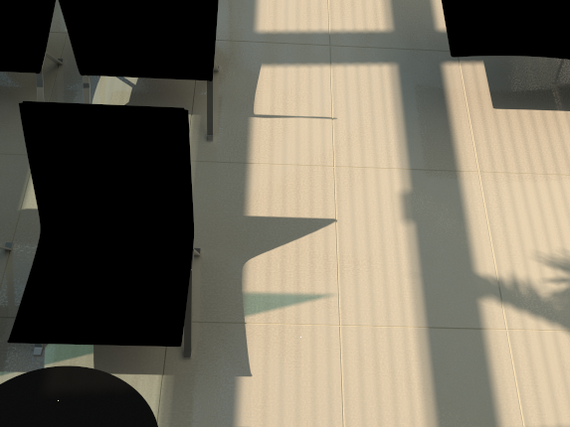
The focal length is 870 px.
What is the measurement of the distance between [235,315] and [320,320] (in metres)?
0.41

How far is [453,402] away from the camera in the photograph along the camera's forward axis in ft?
12.6

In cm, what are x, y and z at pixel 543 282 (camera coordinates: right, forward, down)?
(133, 440, 35)

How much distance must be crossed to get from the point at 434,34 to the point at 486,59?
400 mm

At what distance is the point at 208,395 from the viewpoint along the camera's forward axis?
385 centimetres

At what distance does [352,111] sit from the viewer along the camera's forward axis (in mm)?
5319

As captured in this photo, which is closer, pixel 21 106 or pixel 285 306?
pixel 21 106

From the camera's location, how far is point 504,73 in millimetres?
5637

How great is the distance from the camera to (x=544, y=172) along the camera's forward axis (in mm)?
4994

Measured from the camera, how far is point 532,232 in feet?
15.2

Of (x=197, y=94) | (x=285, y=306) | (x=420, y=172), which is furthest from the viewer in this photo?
(x=197, y=94)

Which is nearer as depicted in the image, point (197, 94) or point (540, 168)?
point (540, 168)

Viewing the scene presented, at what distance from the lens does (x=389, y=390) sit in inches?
153

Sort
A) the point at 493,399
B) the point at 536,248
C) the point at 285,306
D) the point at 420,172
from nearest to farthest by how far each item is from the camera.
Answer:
the point at 493,399
the point at 285,306
the point at 536,248
the point at 420,172

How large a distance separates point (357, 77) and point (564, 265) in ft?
5.99

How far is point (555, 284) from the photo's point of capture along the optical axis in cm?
439

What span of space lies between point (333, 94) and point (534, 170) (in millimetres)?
1288

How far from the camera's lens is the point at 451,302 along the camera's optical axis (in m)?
4.29

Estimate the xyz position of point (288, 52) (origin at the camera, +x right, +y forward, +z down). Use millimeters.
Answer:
(32, 5711, -994)

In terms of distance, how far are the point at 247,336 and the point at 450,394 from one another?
3.26 feet

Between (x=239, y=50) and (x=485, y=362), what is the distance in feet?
8.83

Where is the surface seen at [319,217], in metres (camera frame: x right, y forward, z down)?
(0.19, 4.68, 0.03)

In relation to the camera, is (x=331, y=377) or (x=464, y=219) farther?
(x=464, y=219)
